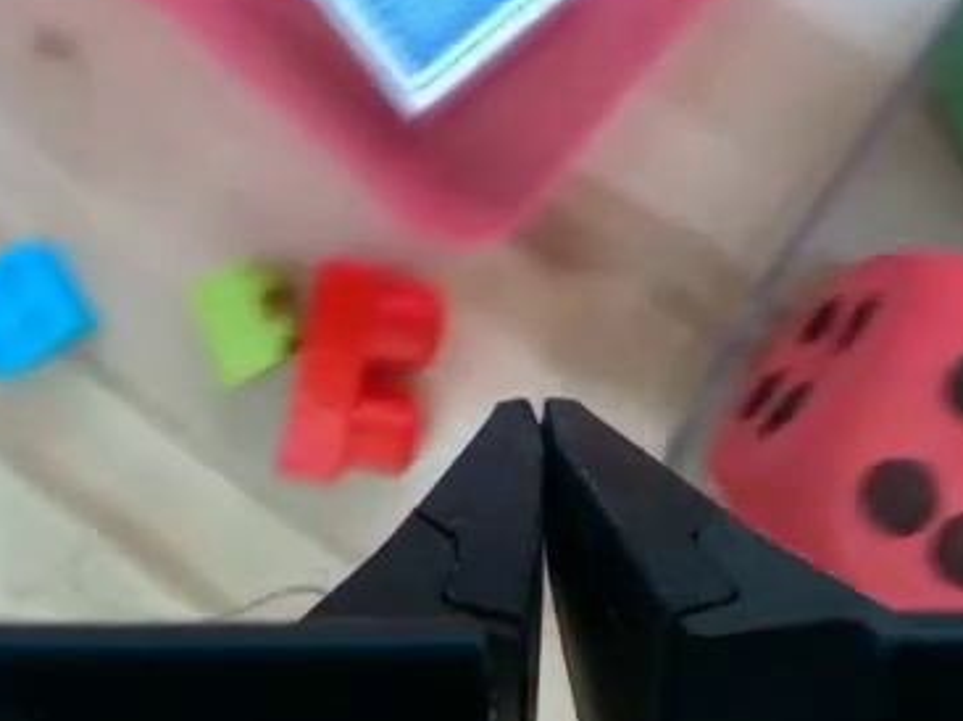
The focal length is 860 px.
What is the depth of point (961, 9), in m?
0.252
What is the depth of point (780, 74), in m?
0.258
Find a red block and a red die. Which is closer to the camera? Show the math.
Red block: at (374, 322), depth ≈ 24.2 cm
Red die: at (959, 451), depth ≈ 17.3 cm
Depths: 17.3 < 24.2
Closer: red die
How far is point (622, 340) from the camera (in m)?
0.265
